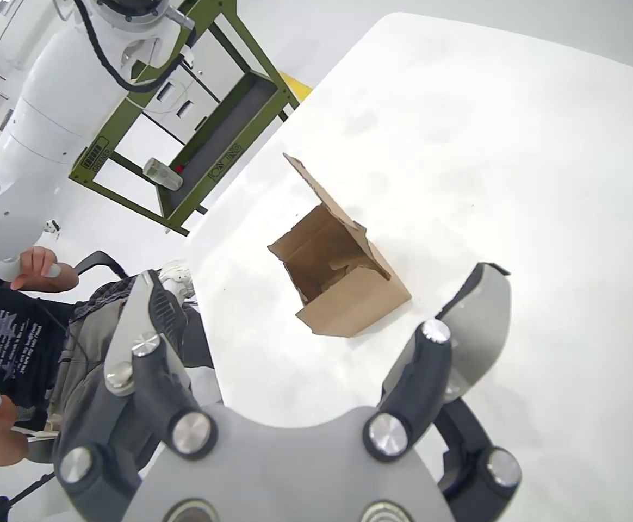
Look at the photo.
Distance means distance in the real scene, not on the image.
How far does the point at x=205, y=161 sit from the point at x=384, y=8? Tell me briefly. Answer: Around 116 centimetres.
Estimate the distance that separates the point at x=365, y=262 and the point at x=340, y=150. Tell me briefly. Answer: Roughly 18 centimetres in a straight line.
Find the depth of the point at x=267, y=406. Tell me briefly. Answer: It's 32 centimetres away.
How much distance lies between the point at x=493, y=373 and the point at x=520, y=297, point to point? Tell me briefly. Answer: About 7 centimetres.
Camera distance of the point at x=205, y=161? Tell me briefly. Answer: That's 90 centimetres.
What's the camera's distance to the point at x=520, y=297? Tell me briefly. Answer: Approximately 22 centimetres.
How far does the point at x=493, y=373 lie from the point of view of this shot? Tell me briefly. Answer: It's 21 centimetres away.
Determine whether the point at x=340, y=150 is positioned at a distance of less than 50 centimetres from the camera. Answer: Yes.
